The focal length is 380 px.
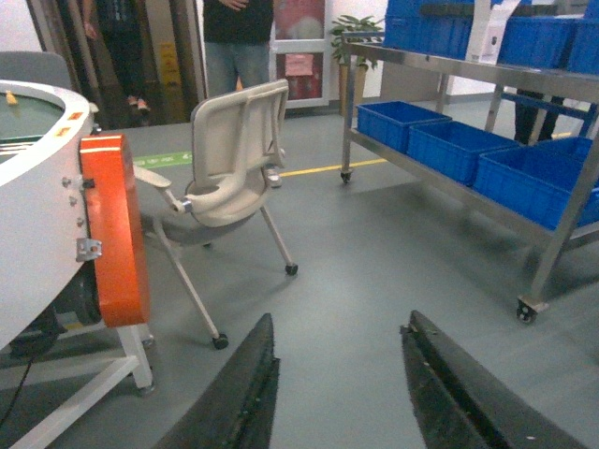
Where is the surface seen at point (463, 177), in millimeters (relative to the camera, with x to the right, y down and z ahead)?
(680, -254, 1656)

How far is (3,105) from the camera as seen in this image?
1.15 metres

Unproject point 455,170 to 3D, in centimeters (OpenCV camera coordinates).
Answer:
(65.6, -28.9, 169.0)

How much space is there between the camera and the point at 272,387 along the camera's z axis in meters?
0.09

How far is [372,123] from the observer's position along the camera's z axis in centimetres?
219.3

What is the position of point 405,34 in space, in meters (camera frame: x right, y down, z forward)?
(0.502, -1.042, 1.944)

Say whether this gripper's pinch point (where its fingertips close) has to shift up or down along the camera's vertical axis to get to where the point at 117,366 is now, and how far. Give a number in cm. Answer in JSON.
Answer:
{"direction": "down", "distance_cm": 35.7}

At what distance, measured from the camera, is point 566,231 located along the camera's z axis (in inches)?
49.35

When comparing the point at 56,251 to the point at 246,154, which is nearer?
the point at 56,251

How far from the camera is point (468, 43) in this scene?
1.57 m

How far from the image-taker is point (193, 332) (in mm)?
1422

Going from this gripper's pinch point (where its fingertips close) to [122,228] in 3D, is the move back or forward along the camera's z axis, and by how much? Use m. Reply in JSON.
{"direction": "forward", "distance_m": 0.717}

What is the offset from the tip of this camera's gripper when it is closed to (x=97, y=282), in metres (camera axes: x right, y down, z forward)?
(-0.456, 0.079, 0.701)

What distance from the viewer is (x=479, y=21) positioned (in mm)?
1475

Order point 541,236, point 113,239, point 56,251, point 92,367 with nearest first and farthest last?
point 56,251 < point 113,239 < point 92,367 < point 541,236

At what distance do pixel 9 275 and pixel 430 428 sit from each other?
0.72 meters

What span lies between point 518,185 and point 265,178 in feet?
3.13

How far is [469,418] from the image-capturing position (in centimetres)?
7.5

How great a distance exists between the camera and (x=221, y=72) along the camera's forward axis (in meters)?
2.25

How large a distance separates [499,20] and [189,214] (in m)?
1.38

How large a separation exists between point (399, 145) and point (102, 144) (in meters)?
1.53

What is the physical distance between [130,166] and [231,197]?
324mm

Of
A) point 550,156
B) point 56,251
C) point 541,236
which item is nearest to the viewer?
point 56,251

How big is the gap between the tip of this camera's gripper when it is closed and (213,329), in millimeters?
1302

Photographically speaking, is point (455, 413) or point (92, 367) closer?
point (455, 413)

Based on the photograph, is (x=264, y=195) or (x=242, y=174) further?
(x=264, y=195)

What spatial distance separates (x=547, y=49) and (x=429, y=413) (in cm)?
177.8
